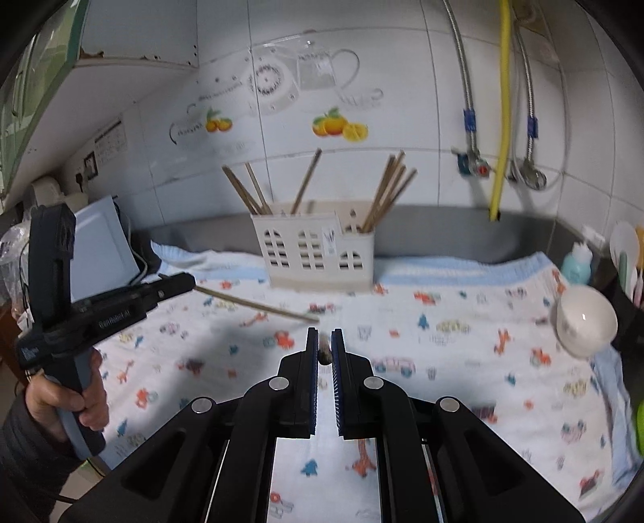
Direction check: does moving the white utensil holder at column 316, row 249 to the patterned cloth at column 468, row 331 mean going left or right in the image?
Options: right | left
right
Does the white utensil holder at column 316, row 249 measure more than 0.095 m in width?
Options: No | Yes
Yes
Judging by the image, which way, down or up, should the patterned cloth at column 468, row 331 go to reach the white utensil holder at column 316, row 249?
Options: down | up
up
